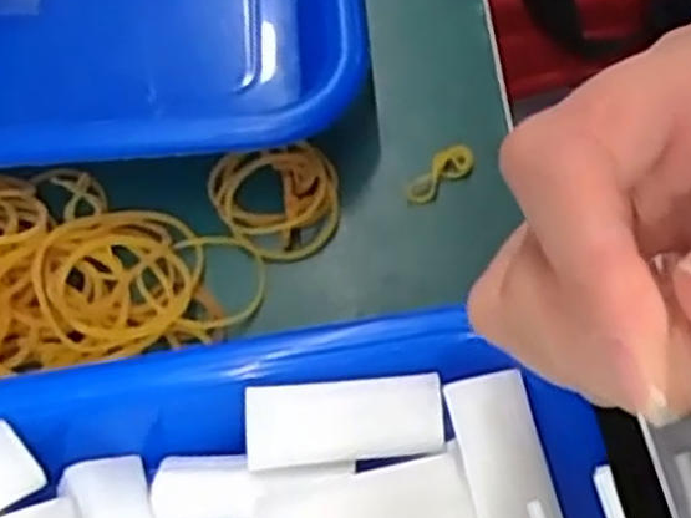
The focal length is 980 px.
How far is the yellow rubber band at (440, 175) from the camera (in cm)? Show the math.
Endpoints: (406, 197), (473, 152)
Actual size: about 2.4 cm
Size in pixels = sqrt((473 - 406)^2 + (197 - 152)^2) = 81 px
Depth = focal length * actual size / size in pixels = 980 * 2.4 / 81 = 29.0 cm
